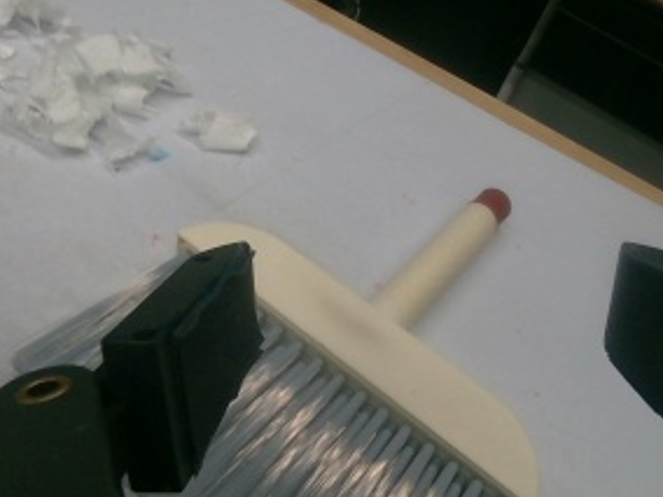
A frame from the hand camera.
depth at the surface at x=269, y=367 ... 0.190 m.
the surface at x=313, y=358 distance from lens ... 0.198 m.
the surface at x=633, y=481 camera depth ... 0.196 m.
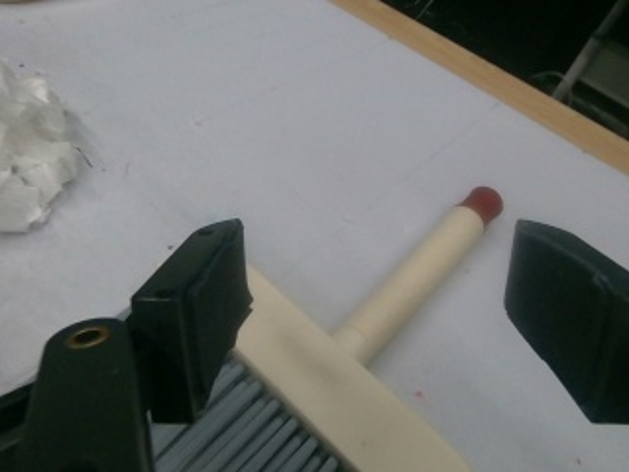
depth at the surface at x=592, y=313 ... 0.070 m.
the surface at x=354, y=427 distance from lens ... 0.162 m.
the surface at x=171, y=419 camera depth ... 0.074 m.
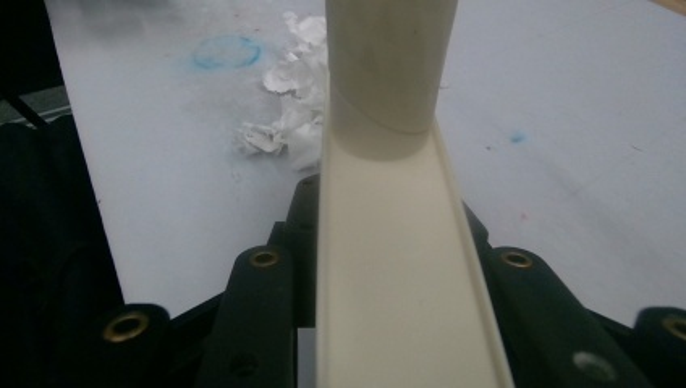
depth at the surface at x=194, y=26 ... 0.277 m.
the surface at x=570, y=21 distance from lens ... 0.311 m.
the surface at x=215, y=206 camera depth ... 0.178 m.
